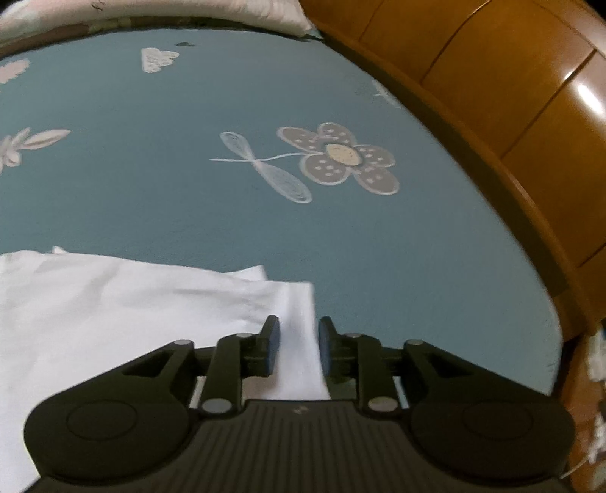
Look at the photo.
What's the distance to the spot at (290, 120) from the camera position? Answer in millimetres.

351 millimetres

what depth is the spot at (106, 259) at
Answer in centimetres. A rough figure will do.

16 centimetres

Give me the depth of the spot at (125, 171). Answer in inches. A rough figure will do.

9 inches

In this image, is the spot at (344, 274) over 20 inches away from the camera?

No

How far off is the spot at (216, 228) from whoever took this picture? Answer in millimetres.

220 millimetres

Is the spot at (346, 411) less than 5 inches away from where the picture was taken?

Yes

